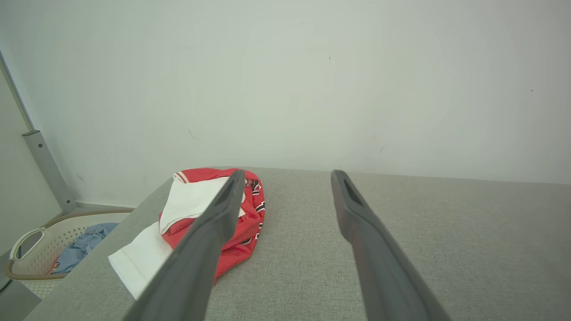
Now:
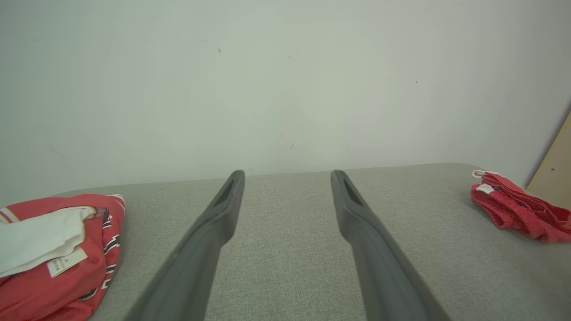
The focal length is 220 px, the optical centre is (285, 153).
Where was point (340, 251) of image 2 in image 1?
[451, 251]
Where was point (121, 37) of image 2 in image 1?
[252, 46]
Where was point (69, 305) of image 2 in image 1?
[236, 245]
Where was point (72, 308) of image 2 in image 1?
[237, 249]
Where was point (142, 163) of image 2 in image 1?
[253, 150]
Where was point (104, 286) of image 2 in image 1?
[256, 237]
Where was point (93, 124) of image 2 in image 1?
[222, 115]
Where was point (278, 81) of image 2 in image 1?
[381, 84]
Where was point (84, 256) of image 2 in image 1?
[243, 212]
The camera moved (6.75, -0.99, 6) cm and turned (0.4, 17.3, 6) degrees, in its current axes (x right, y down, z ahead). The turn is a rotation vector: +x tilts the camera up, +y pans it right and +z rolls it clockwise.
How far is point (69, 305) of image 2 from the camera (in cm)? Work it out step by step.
Same point in image 1: (236, 245)
Lens distortion: too large to triangulate
Estimated depth ≈ 18.0 cm
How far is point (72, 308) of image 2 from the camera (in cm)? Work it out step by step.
Same point in image 1: (237, 249)
Lens distortion: too large to triangulate
Estimated depth ≈ 18.1 cm
